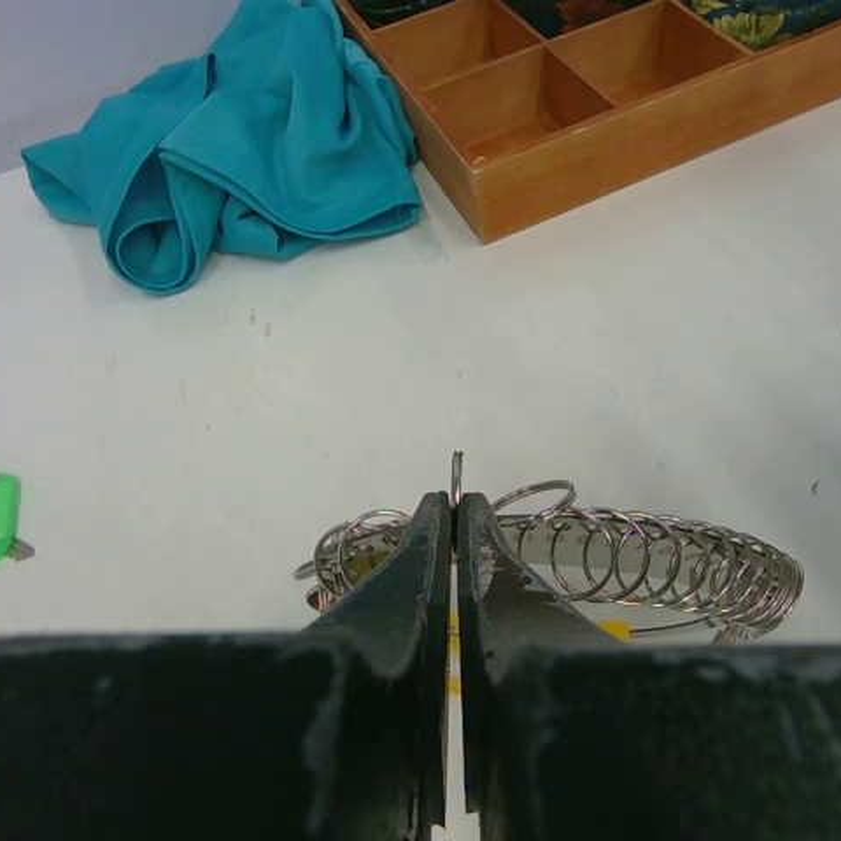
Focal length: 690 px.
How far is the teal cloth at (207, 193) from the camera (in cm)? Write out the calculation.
Actual size ≈ 19.4 cm
Edges: (109, 261), (383, 73)
Size in the image = √((383 - 109)² + (261 - 73)²) = 332 px
Distance from the camera = focal length × actual size / size in the image = 690 × 19.4 / 332 = 40.3 cm
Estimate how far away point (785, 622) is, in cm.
24.5
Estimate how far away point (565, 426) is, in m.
0.31
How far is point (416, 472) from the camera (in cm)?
30.3
